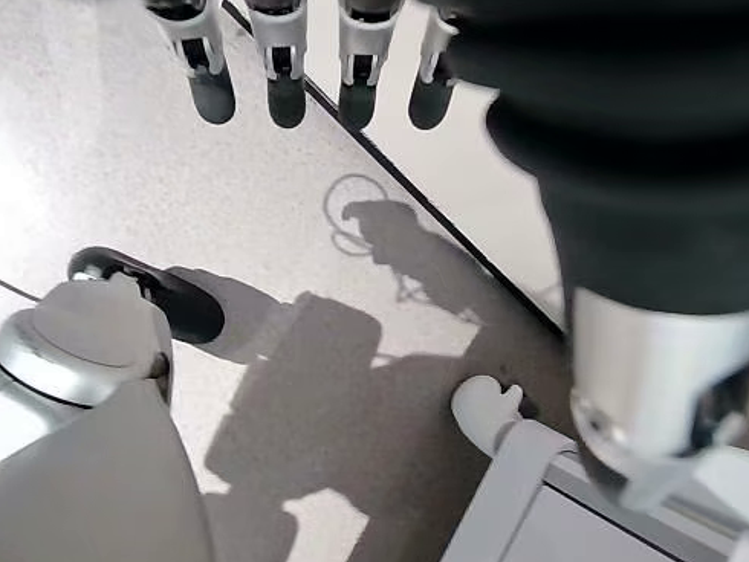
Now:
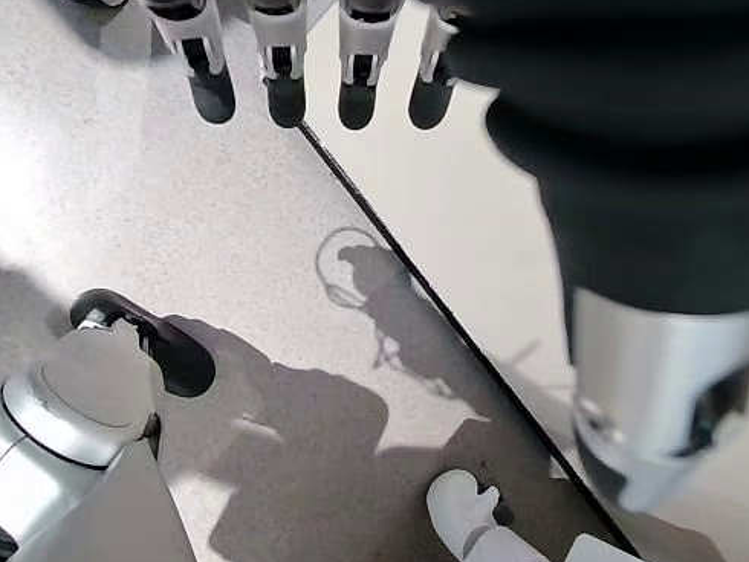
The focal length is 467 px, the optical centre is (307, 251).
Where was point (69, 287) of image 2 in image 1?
[60, 250]
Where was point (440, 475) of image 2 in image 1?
[462, 383]
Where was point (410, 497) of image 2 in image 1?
[435, 408]
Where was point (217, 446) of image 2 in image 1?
[240, 387]
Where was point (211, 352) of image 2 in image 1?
[218, 298]
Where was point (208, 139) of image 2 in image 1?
[176, 77]
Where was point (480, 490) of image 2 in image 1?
[503, 390]
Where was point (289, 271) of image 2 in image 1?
[283, 204]
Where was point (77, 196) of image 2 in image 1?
[48, 155]
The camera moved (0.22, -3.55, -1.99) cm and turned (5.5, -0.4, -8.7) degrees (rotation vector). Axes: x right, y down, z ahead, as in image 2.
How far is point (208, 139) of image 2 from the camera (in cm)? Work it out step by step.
In image 1: (176, 77)
Lens distortion: small
Without the rotation = (176, 77) rotated by (-5.5, 0.4, 8.7) degrees = (207, 110)
Shift in y = 110 - 139 = -29 px
Pixels from centre = 110 - 251 = -141 px
Depth = (focal length * move down - pixels from centre * move ahead) / shift = (467 * (-3.55) - (-141) * (-1.99)) / (-29) = (-1657.85 - 280.59) / (-29) = -1938.44 / (-29) = 66.8 cm
